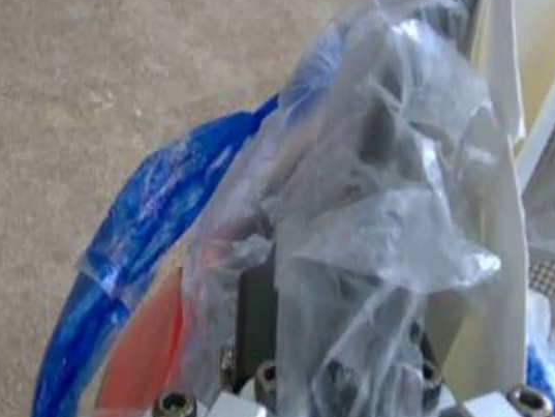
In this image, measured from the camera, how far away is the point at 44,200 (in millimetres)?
529

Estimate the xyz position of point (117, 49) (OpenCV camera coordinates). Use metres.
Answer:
(-0.232, -0.172, 0.737)

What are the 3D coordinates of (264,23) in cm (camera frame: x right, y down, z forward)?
(-2.5, -25.6, 95.2)

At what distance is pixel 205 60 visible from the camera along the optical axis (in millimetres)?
806

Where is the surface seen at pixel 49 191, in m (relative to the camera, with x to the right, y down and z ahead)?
(-0.245, -0.013, 0.536)

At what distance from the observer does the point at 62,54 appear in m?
0.684

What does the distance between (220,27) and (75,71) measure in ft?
0.944

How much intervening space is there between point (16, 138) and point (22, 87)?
76 millimetres

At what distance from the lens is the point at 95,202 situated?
0.552 m

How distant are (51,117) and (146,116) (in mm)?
119

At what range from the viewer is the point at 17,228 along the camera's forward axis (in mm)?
496

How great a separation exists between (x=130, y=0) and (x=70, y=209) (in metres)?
0.389

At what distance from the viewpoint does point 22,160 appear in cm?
54.8

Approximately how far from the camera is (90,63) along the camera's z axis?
27.24 inches

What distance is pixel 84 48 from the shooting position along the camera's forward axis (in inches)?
27.93

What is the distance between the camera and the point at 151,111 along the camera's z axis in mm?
681
